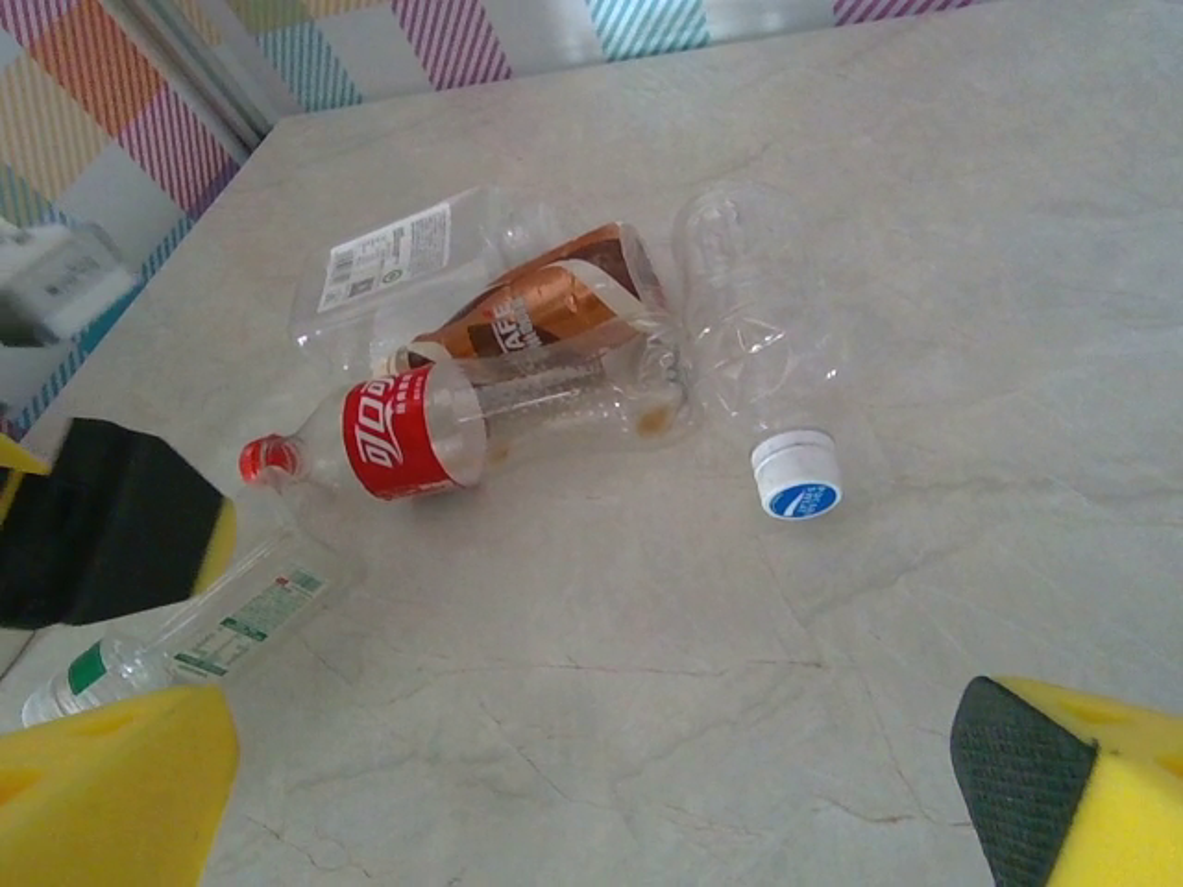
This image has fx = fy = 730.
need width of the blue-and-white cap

2.9 centimetres

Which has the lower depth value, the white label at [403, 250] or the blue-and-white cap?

the blue-and-white cap

